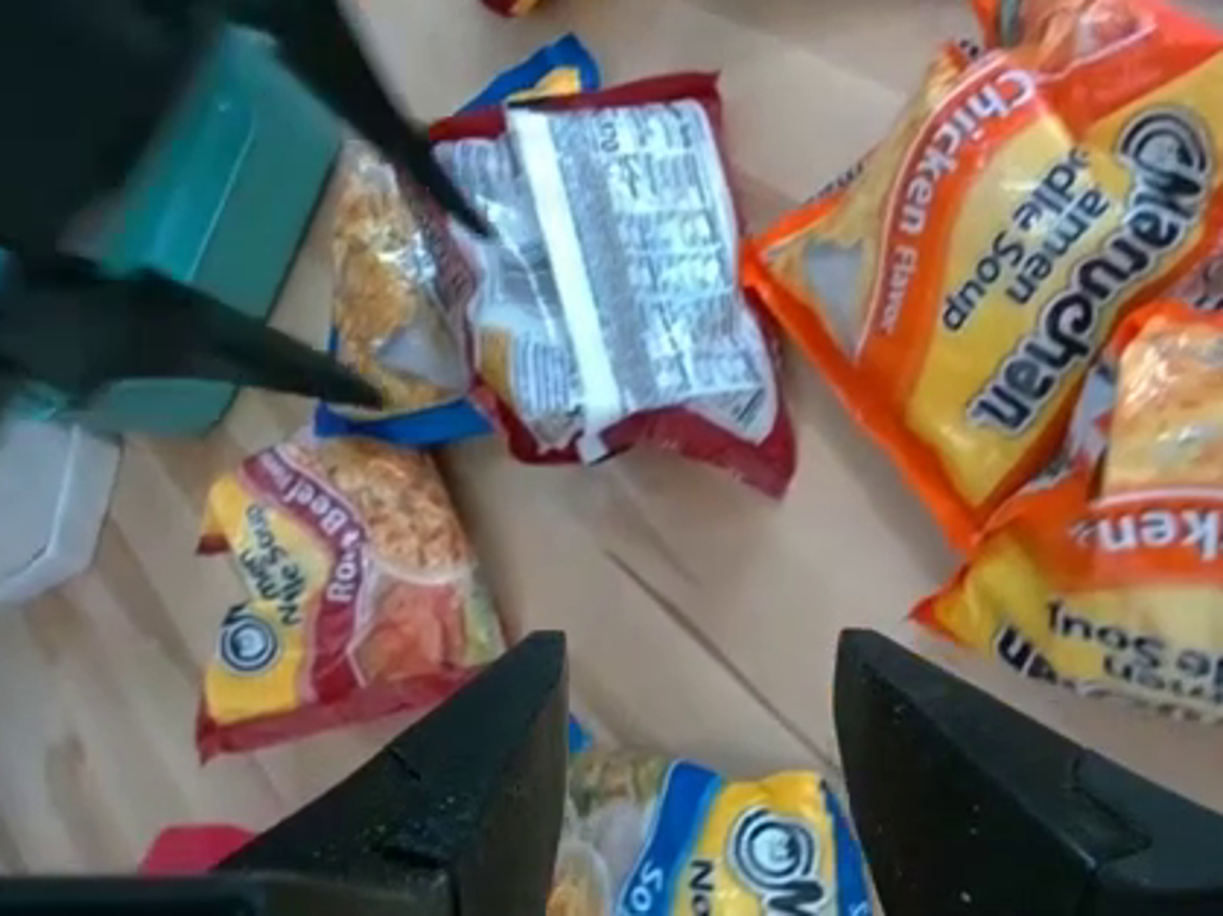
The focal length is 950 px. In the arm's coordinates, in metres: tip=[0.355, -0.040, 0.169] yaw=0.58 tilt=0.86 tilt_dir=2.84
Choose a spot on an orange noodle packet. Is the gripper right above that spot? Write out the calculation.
Orange noodle packet: at (1052, 191)
Going straight down, the gripper lands at: (1066, 735)
Error right in the image ~ 0.022 m
Error up in the image ~ 0.119 m
Image right, in the arm's axes = (cos(yaw), sin(yaw)) = (cos(0.58), sin(0.58)) = (0.836, 0.548)
Image up, in the arm's axes = (-sin(yaw), cos(yaw)) = (-0.548, 0.836)
Move = error right * image right + error up * image up = 0.022 * (0.836, 0.548) + 0.119 * (-0.548, 0.836) = (-0.047, 0.112) m
New position = tip + move = (0.355, -0.040) + (-0.047, 0.112) = (0.308, 0.072) m
Distance to move = sqrt((-0.047)**2 + 0.112**2) = 0.121 m
Lined up (within 0.02 m)? 0.121 >= 0.02, so no
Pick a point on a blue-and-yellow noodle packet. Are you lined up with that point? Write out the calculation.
Blue-and-yellow noodle packet: at (395, 339)
Going straight down, the gripper lands at: (1066, 735)
Error right in the image ~ -0.196 m
Error up in the image ~ 0.140 m
Image right, in the arm's axes = (cos(yaw), sin(yaw)) = (cos(0.58), sin(0.58)) = (0.836, 0.548)
Image up, in the arm's axes = (-sin(yaw), cos(yaw)) = (-0.548, 0.836)
Move = error right * image right + error up * image up = -0.196 * (0.836, 0.548) + 0.140 * (-0.548, 0.836) = (-0.241, 0.010) m
New position = tip + move = (0.355, -0.040) + (-0.241, 0.010) = (0.114, -0.030) m
Distance to move = sqrt((-0.241)**2 + 0.010**2) = 0.241 m
Lined up (within 0.02 m)? 0.241 >= 0.02, so no
